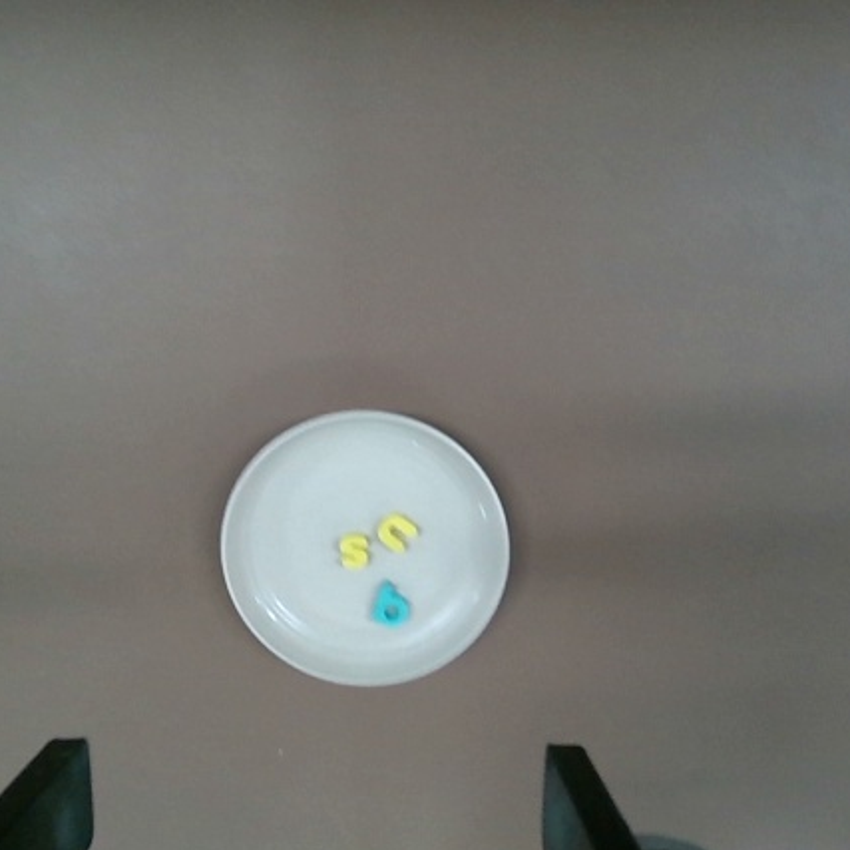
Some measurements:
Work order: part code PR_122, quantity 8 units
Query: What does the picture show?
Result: A round white plate holding two yellow letter-shaped pieces and one blue piece sits on a plain brownish surface, with dark gripper fingers at the bottom edge.
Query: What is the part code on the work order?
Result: The part code is PR_122.
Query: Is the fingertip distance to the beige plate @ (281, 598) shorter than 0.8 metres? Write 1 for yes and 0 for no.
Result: 1
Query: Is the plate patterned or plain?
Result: Plain, with a glossy finish
